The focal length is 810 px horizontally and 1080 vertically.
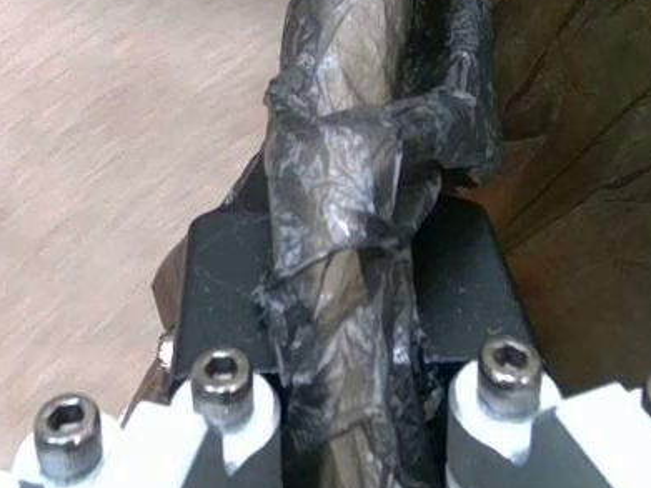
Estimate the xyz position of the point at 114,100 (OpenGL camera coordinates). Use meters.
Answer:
(-0.159, 0.080, -0.593)

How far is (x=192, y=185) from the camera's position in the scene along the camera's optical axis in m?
0.57

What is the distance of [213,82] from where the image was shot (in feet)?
1.98

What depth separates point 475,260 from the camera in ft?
0.40

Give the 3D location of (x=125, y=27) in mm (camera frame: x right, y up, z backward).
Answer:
(-157, 127, -617)

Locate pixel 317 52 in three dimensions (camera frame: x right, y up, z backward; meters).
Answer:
(-0.001, 0.021, -0.118)

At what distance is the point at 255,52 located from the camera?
2.012 feet

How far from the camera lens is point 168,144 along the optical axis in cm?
58.2

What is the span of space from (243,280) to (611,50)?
113 millimetres

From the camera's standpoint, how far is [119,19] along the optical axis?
24.41 inches

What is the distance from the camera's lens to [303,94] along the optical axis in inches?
4.62

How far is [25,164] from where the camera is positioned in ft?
1.88

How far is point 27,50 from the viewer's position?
2.005ft
